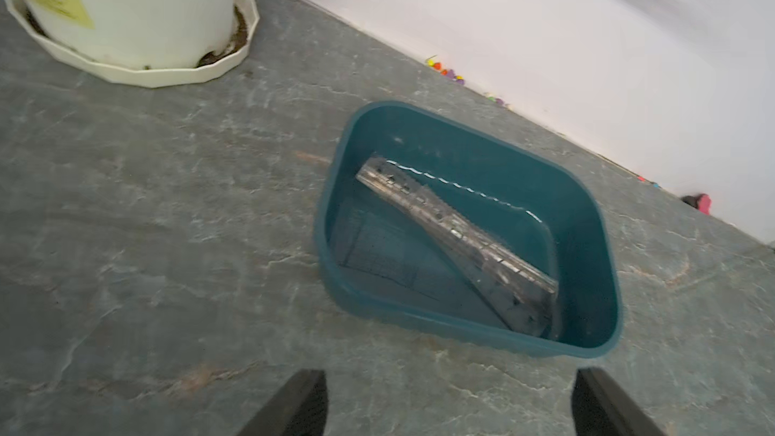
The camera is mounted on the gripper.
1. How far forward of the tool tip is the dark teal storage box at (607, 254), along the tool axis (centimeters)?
19.4cm.
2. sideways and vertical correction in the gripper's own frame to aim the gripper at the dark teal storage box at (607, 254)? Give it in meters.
Right: 0.145m / down: 0.107m.
